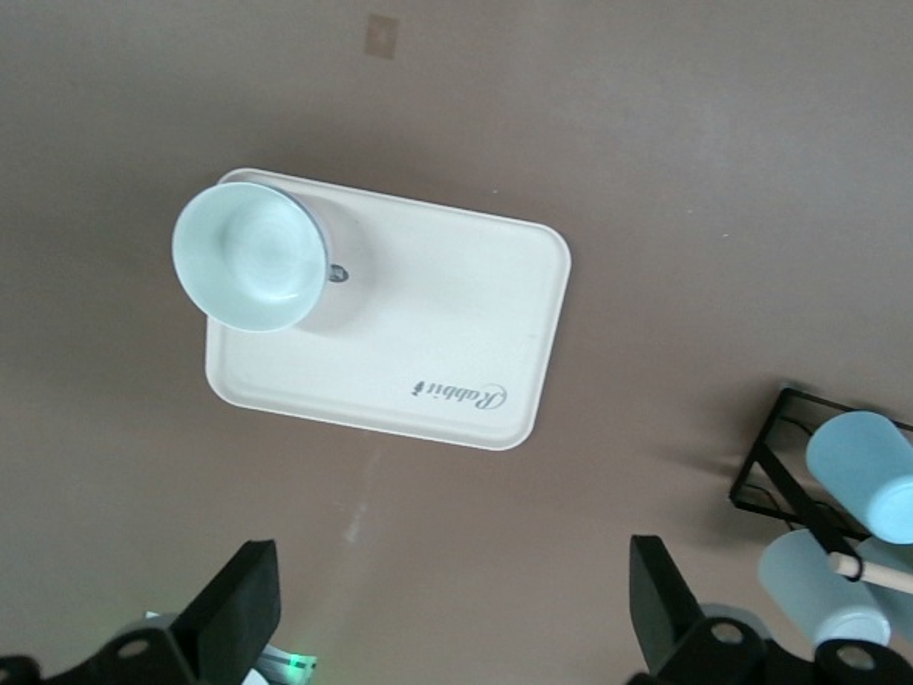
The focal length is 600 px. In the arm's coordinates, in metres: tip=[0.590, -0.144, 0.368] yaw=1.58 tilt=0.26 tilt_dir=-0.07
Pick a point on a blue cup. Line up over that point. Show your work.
Blue cup: at (860, 454)
Going straight down, the gripper lands at: (490, 248)
Error right in the image ≈ 0.280 m
Error up in the image ≈ -0.137 m
Image right, in the arm's axes = (cos(yaw), sin(yaw)) = (cos(1.58), sin(1.58)) = (-0.009, 1.000)
Image up, in the arm's axes = (-sin(yaw), cos(yaw)) = (-1.000, -0.009)
Move = error right × image right + error up × image up = 0.280 × (-0.009, 1.000) + (-0.137) × (-1.000, -0.009) = (0.134, 0.281) m
Goal = tip + move = (0.590, -0.144) + (0.134, 0.281) = (0.724, 0.137) m
Length of the move = √(0.134² + 0.281²) = 0.311 m
Already lined up (within 0.02 m)? 0.311 ≥ 0.02, so no
